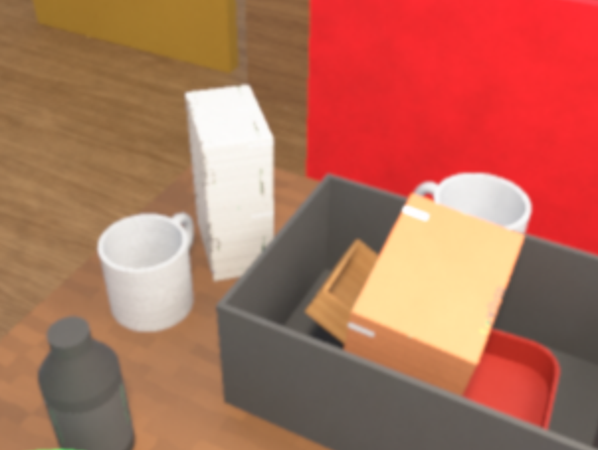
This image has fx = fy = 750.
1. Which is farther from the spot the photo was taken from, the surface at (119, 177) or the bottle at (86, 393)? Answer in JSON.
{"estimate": "surface at (119, 177)"}
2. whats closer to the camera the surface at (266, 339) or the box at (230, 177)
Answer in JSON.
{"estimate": "surface at (266, 339)"}
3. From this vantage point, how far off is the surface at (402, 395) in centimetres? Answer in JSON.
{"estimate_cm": 53.0}
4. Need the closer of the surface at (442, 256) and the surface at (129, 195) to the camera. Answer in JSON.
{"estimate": "surface at (442, 256)"}
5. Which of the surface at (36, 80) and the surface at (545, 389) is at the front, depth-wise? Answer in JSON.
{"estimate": "surface at (545, 389)"}
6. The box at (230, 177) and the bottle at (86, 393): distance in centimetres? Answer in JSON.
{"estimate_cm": 24.7}
